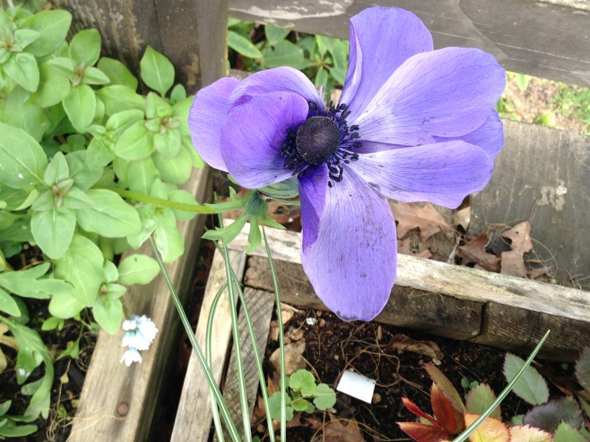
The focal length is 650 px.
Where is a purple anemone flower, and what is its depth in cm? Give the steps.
Position in the image: (359, 145)
Opposite edges: (246, 186), (505, 76)
Span in pixels = √((505 − 246)² + (186 − 76)²) = 281 px
Actual span ≈ 7.2 cm
Distance from the camera = focal length × actual span ÷ span in pixels = 650 × 7.2 ÷ 281 = 16.7 cm
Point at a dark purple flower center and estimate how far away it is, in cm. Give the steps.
Position in the image: (322, 142)
Opposite edges: (284, 164), (357, 125)
Span in pixels = √((357 − 284)² + (164 − 125)²) = 83 px
Actual span ≈ 2.1 cm
Distance from the camera = focal length × actual span ÷ span in pixels = 650 × 2.1 ÷ 83 = 16.4 cm
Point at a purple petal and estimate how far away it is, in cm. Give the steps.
Position in the image: (435, 98)
Opposite edges: (359, 129), (503, 69)
Span in pixels = √((503 − 359)² + (129 − 69)²) = 156 px
Actual span ≈ 3.9 cm
Distance from the camera = focal length × actual span ÷ span in pixels = 650 × 3.9 ÷ 156 = 16.2 cm
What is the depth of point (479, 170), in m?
0.15
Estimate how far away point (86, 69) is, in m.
0.26
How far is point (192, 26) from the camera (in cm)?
25.2
